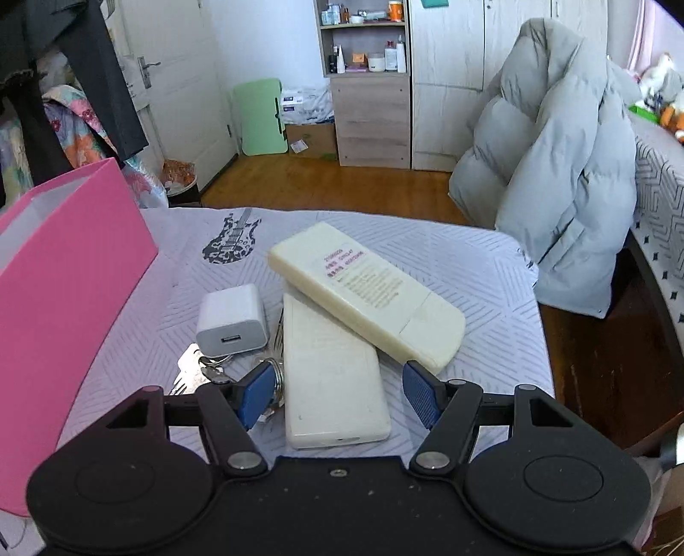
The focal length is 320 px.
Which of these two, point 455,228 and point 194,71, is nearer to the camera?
point 455,228

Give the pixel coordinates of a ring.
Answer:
(278, 374)

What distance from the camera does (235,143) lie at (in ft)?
7.314

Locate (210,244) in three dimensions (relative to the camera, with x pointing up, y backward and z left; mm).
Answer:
(47, -281, 119)

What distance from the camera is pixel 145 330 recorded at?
217 mm

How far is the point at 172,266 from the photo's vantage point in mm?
266

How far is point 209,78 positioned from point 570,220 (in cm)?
228.0

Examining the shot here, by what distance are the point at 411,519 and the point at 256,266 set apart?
0.234 m

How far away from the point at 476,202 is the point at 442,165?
119.1cm

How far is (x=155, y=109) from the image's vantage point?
4.408ft

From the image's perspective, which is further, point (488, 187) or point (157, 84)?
point (157, 84)

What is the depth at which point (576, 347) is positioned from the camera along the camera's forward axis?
78.0 cm

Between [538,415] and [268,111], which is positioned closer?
[538,415]

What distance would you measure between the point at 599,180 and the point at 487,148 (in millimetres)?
324

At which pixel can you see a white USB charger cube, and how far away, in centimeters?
(232, 320), 18.1 centimeters

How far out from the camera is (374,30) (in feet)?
4.528

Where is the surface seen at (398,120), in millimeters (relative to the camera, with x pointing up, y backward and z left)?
(1008, -1630, -347)

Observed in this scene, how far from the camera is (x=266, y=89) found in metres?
1.895

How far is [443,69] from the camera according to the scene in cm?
132.1
